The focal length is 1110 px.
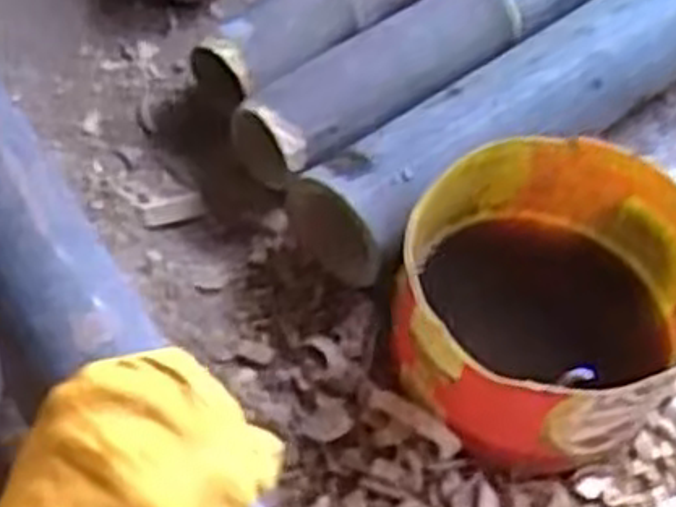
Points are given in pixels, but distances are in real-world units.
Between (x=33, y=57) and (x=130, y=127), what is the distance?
3.33 inches

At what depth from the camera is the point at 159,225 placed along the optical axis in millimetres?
636

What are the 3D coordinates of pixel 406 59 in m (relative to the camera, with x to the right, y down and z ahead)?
(0.039, -0.112, 0.642)

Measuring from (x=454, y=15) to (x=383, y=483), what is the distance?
28.5cm

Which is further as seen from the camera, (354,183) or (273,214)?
(273,214)

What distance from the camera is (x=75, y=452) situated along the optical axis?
0.42 metres

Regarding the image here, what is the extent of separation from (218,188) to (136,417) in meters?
0.24

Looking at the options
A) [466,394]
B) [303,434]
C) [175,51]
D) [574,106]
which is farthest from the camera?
[175,51]

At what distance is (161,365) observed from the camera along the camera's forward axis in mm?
450

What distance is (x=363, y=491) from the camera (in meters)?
0.54

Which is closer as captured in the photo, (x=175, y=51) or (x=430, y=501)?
(x=430, y=501)

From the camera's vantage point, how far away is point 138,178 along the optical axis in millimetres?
650

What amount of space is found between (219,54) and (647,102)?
0.873ft

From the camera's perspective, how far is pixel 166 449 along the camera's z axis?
424 mm

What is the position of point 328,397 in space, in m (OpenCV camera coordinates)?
(-0.005, 0.074, 0.569)

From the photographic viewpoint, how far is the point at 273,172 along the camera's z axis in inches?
25.24

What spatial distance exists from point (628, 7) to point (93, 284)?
0.35 meters

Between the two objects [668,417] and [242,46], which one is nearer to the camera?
[668,417]

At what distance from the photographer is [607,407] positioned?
506 millimetres

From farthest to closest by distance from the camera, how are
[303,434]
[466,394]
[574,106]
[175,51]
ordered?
1. [175,51]
2. [574,106]
3. [303,434]
4. [466,394]

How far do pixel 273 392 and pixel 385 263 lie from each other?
9.0 cm

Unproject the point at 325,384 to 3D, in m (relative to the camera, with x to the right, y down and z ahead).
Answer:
(-0.007, 0.068, 0.573)

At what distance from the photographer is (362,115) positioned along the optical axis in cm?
62.0
